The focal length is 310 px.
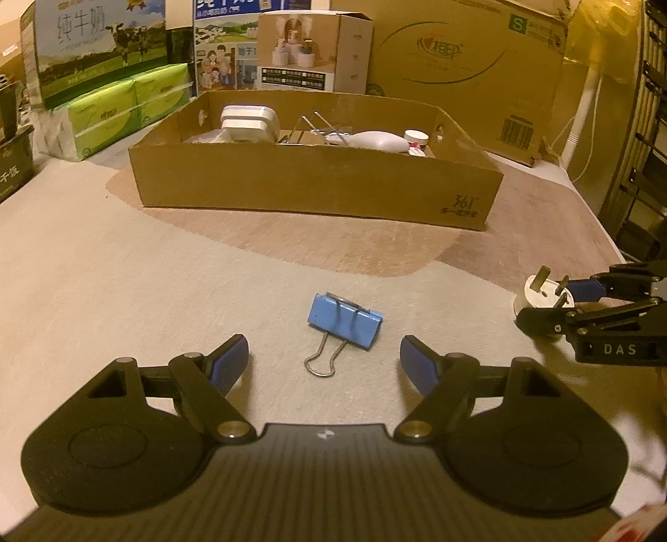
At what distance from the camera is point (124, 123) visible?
1.298ft

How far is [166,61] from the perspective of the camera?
47.0 centimetres

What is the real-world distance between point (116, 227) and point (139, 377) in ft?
0.754

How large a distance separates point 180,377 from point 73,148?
478mm

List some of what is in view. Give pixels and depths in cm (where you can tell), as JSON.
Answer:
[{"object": "blue binder clip", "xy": [345, 320], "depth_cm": 17.7}, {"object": "white blocky adapter", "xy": [250, 123], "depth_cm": 31.3}, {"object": "small white-capped jar", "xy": [416, 136]}]

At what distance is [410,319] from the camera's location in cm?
19.9

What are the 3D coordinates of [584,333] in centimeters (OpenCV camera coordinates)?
(15.3, 4.1, 13.2)

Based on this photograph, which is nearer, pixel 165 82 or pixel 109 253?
pixel 109 253

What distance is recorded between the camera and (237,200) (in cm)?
26.2

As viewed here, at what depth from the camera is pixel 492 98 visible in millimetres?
401

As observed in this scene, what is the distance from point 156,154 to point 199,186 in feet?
0.164

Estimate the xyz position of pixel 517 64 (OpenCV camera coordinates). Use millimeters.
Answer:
(302, -315, 344)

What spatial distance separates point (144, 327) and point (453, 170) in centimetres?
26.3

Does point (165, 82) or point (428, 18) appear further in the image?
point (165, 82)

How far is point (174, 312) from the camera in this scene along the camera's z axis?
186 millimetres

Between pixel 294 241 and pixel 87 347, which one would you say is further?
pixel 294 241

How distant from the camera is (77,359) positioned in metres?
0.147

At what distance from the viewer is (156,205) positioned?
10.44 inches
